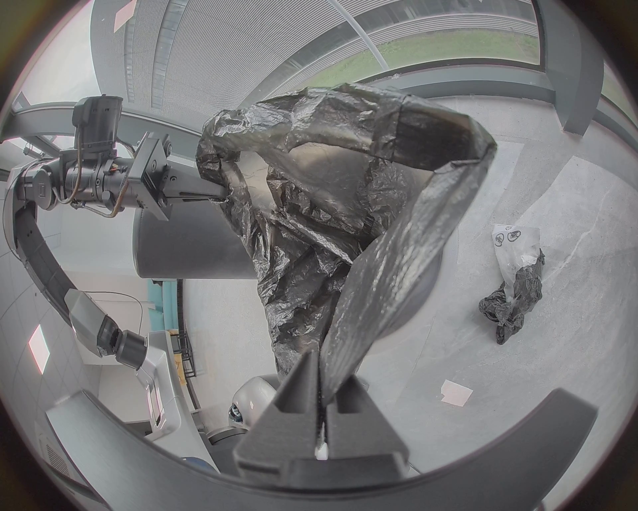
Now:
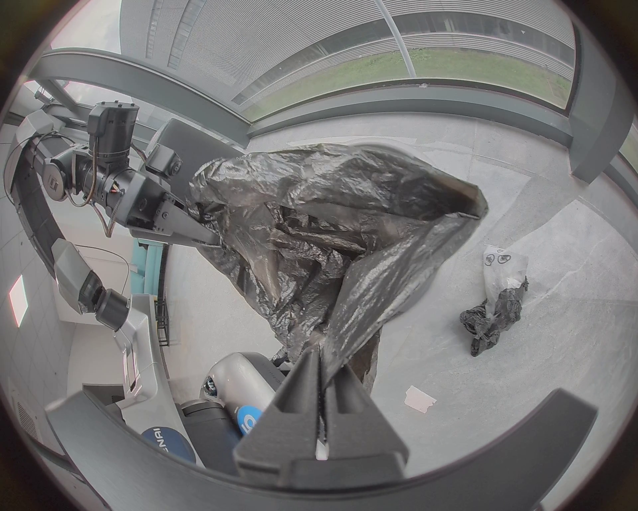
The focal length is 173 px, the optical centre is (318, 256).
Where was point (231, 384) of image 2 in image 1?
[254, 408]
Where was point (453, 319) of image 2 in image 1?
[472, 309]
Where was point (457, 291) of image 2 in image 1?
[472, 279]
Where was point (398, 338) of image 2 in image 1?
[419, 338]
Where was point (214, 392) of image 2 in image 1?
[240, 418]
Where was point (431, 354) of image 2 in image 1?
[455, 349]
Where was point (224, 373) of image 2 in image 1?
[246, 399]
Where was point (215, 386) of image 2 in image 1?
[239, 412]
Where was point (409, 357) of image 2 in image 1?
[433, 356]
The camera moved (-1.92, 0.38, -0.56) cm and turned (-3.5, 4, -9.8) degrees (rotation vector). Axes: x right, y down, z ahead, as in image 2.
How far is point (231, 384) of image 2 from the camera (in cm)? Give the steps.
Same point in image 1: (254, 408)
Lens distortion: too large to triangulate
Depth ≈ 27.7 cm
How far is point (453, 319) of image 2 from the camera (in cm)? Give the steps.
Same point in image 1: (472, 309)
Lens distortion: too large to triangulate
Depth ≈ 27.7 cm
